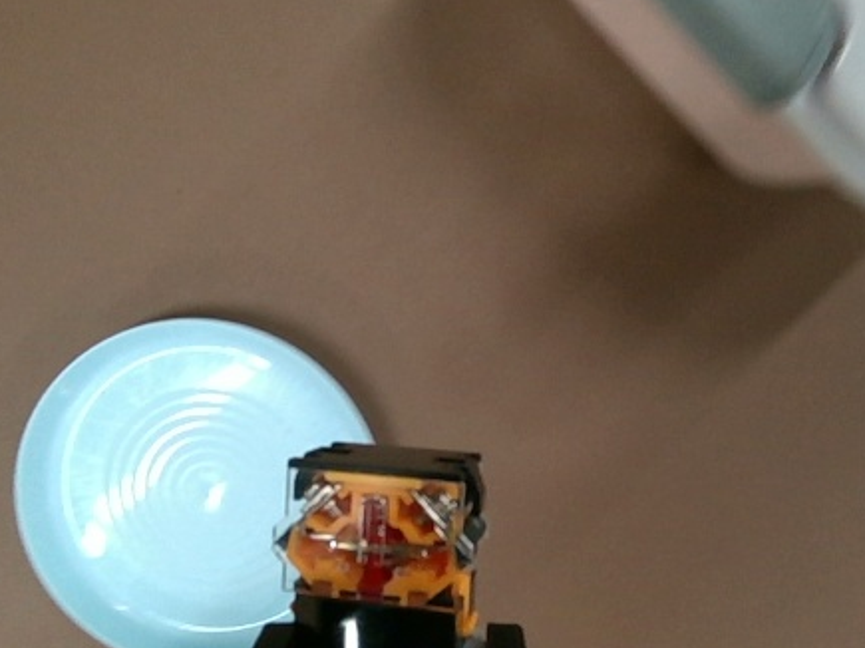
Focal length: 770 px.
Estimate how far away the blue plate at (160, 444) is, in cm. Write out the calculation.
True size ≈ 18.2 cm
Edge pixels: (101, 640), (247, 327)
Size in pixels = √((247 − 101)² + (640 − 327)²) = 345 px
Distance = focal length × true size / size in pixels = 770 × 18.2 / 345 = 40.6 cm
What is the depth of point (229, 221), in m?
0.382
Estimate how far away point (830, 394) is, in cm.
40.8
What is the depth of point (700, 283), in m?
0.395
